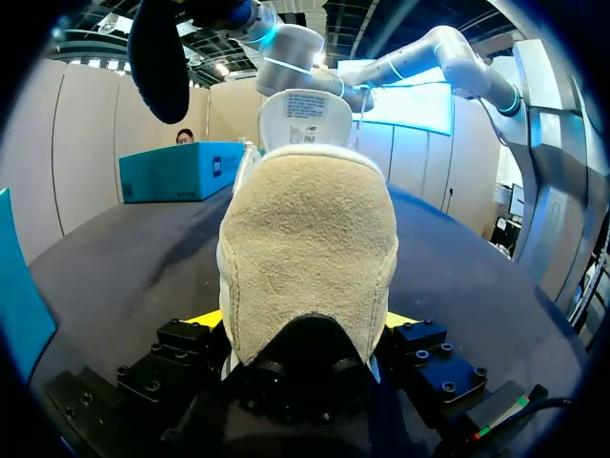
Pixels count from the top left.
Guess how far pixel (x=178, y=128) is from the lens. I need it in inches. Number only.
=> 78.2
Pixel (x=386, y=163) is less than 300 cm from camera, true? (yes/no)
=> Yes.
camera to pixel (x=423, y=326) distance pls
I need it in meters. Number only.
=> 0.075
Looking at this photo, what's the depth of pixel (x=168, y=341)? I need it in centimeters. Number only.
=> 6.3
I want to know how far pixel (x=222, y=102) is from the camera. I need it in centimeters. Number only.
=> 216.3
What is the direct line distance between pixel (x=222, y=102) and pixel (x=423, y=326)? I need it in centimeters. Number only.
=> 300.8
